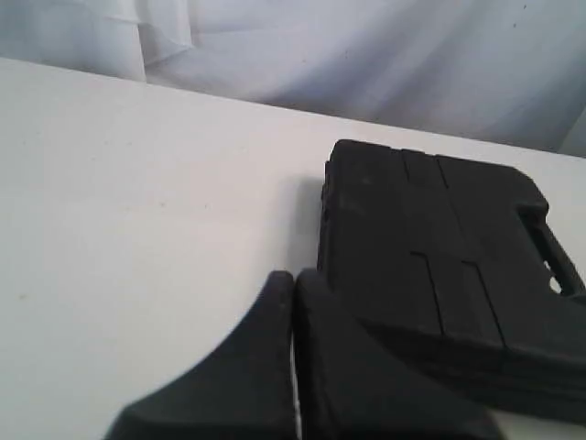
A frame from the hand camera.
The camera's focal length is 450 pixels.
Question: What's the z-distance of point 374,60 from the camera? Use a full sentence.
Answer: From the viewpoint of this photo, point 374,60 is 0.820 m away.

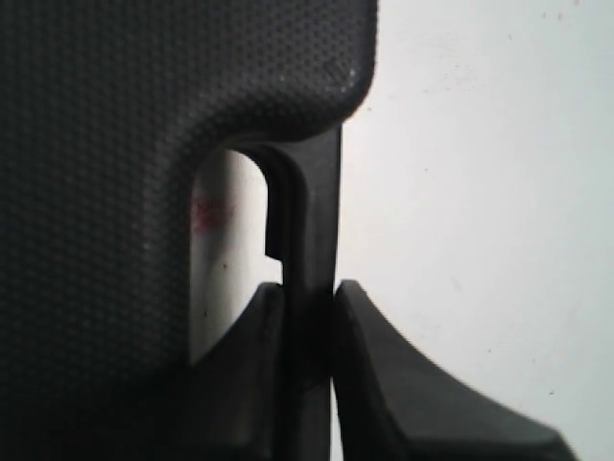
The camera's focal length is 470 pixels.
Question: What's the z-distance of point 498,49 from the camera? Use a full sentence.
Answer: From the viewpoint of this photo, point 498,49 is 0.197 m away.

